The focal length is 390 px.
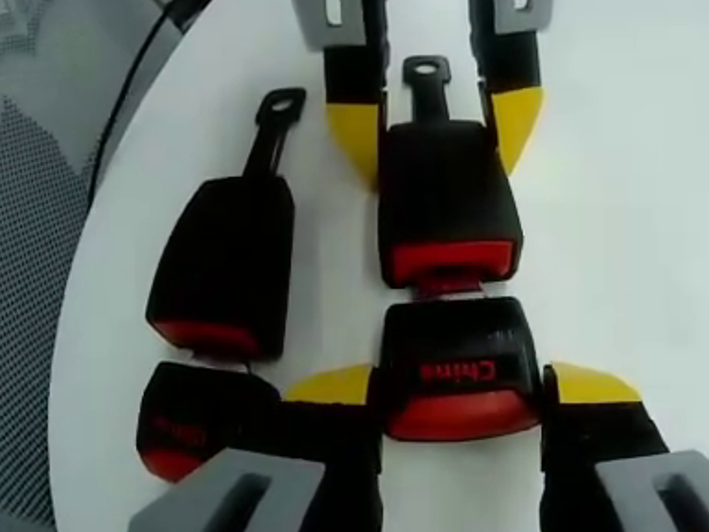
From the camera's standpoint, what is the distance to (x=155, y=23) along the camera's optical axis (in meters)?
0.265

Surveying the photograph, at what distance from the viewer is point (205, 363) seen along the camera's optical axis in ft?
0.477

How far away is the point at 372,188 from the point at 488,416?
116 millimetres

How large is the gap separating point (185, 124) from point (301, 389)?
204mm

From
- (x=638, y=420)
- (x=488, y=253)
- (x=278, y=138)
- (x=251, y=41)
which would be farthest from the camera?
(x=251, y=41)

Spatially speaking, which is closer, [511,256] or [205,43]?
[511,256]

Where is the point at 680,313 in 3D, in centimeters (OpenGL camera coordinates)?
(14.0, -2.8, -12.7)

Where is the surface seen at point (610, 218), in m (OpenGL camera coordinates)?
(0.121, 0.020, -0.156)

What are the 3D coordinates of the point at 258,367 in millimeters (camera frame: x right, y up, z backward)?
(-39, -41, -150)

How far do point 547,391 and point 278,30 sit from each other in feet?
1.001

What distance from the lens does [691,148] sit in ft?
0.534

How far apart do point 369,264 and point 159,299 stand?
0.285 ft

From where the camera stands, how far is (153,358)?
0.158m

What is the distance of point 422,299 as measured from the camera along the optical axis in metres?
0.143

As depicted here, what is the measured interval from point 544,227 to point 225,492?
16.0 cm

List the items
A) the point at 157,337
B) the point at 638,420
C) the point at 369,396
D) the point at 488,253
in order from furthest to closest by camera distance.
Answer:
the point at 157,337, the point at 488,253, the point at 369,396, the point at 638,420

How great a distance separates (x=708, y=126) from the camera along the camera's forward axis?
6.47 inches

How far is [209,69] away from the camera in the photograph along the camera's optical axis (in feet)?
0.854

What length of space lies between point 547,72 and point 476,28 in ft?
0.382

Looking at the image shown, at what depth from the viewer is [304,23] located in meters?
0.119

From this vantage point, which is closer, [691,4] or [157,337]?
[157,337]

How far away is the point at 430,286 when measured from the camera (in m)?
0.141

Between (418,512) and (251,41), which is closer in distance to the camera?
(418,512)
